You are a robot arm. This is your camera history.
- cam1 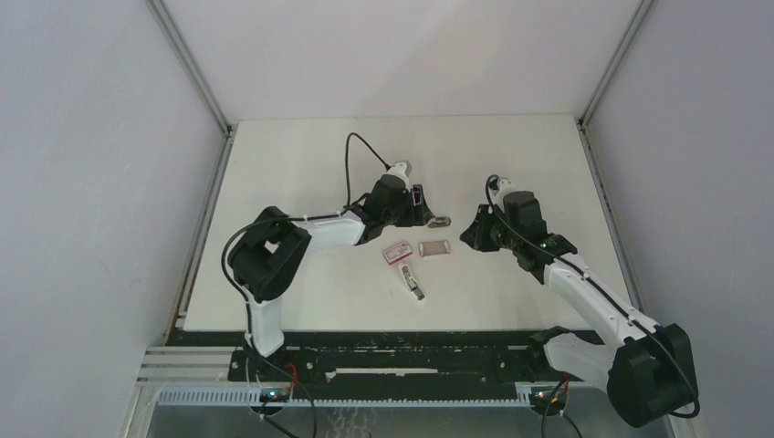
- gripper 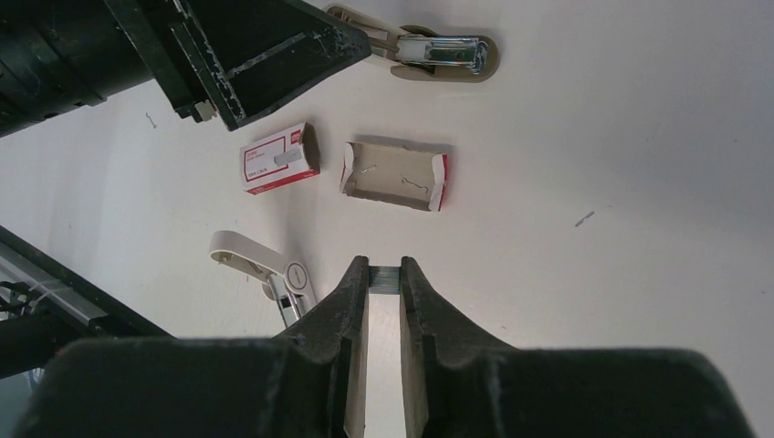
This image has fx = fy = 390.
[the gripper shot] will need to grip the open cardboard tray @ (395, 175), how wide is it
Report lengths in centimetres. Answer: 3.8 centimeters.
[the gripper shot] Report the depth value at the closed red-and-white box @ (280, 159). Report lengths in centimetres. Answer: 29.5 centimeters.
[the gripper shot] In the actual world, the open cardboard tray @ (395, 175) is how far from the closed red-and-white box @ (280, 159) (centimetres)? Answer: 9.0 centimeters.
